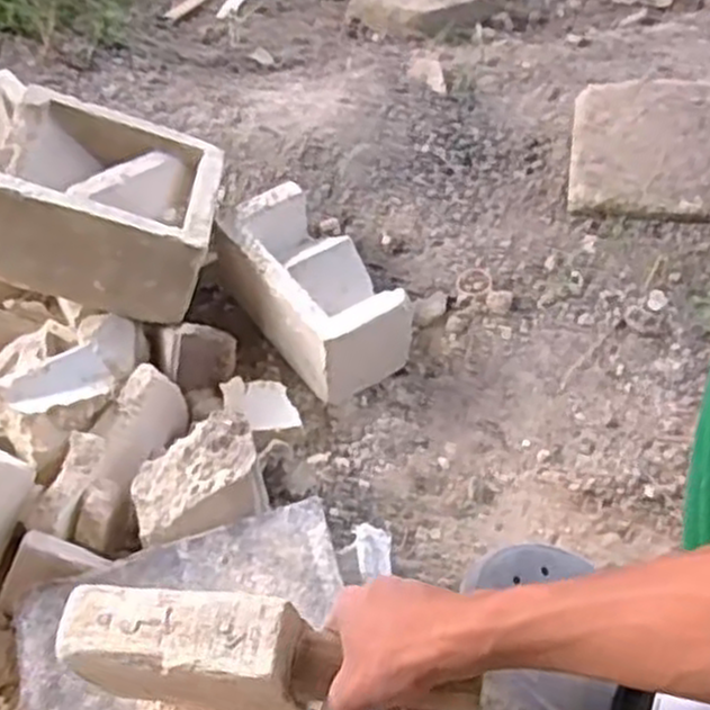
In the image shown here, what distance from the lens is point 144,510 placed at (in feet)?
2.361

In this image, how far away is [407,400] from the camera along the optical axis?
86.8 centimetres

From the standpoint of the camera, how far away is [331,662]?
52.4 cm

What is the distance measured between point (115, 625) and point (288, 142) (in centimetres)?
68.3

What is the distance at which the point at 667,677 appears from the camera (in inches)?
15.73

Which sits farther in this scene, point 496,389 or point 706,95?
point 706,95

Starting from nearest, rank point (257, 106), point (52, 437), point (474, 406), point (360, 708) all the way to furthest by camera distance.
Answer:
1. point (360, 708)
2. point (52, 437)
3. point (474, 406)
4. point (257, 106)

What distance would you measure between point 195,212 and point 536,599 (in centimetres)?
54.6

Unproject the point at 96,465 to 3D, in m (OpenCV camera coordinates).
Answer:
(-0.212, 0.091, 0.740)

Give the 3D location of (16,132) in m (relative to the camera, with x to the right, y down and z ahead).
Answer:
(-0.312, -0.205, 0.855)

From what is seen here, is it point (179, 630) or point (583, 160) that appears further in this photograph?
point (583, 160)

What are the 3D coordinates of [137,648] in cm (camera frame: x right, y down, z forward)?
(-12.5, 17.0, 51.3)

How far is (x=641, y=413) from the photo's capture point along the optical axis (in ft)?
2.731

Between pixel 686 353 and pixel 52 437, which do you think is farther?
pixel 686 353

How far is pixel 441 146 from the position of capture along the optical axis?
3.621 feet

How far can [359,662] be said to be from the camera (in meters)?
0.488

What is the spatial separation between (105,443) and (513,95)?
716mm

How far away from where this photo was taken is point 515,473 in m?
0.804

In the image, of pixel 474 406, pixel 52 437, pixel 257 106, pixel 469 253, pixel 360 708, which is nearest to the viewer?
pixel 360 708

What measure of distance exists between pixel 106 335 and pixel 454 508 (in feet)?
1.156

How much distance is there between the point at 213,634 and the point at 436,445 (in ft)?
1.213

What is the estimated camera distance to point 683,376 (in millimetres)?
852

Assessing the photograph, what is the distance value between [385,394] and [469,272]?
16.8cm
